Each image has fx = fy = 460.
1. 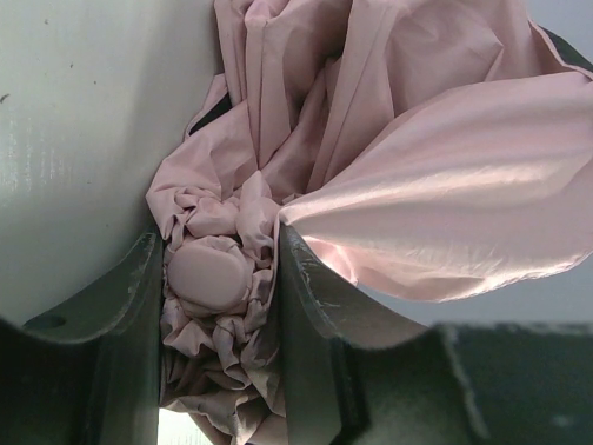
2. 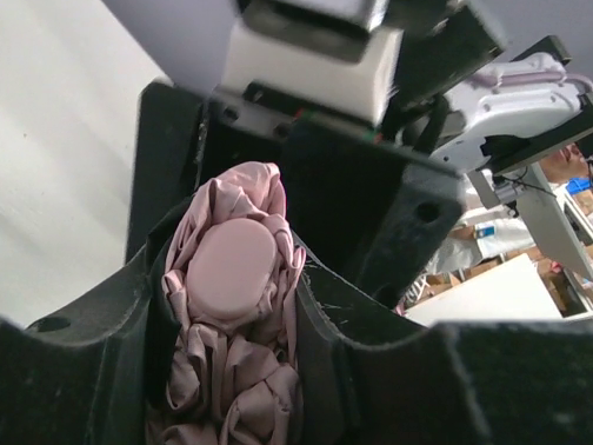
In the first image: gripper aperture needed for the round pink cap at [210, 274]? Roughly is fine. 15 mm
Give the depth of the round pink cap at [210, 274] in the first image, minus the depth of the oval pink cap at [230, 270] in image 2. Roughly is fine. 21 mm
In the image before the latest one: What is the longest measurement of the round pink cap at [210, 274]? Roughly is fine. 22 mm
